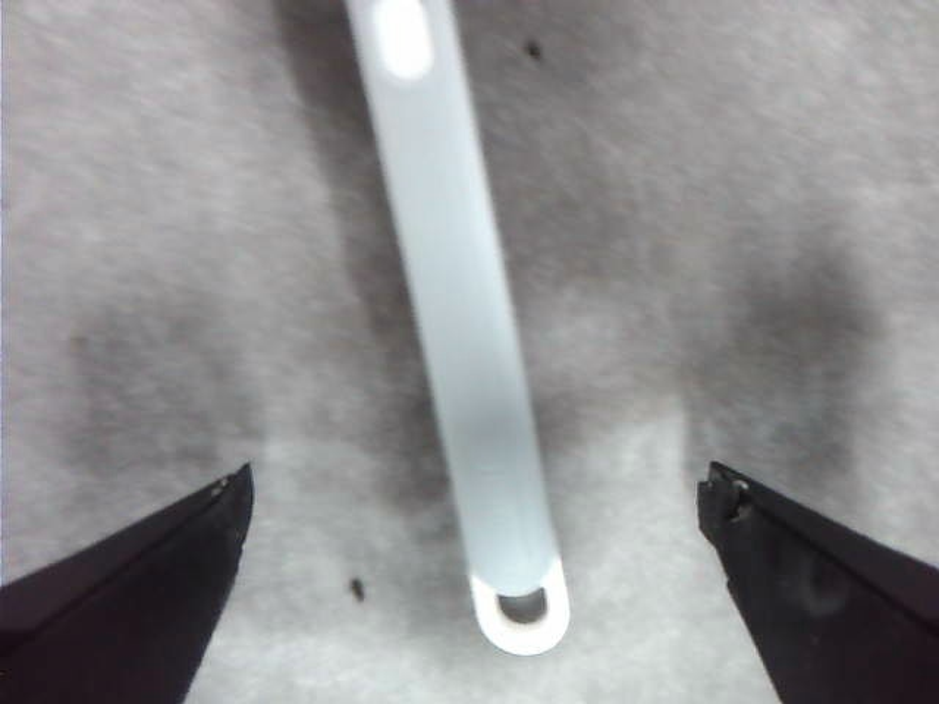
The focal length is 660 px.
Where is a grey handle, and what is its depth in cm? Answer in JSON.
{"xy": [448, 308], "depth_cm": 13.0}
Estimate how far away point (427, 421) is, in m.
0.14
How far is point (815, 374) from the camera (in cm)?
14.6
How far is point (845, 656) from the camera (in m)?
0.09
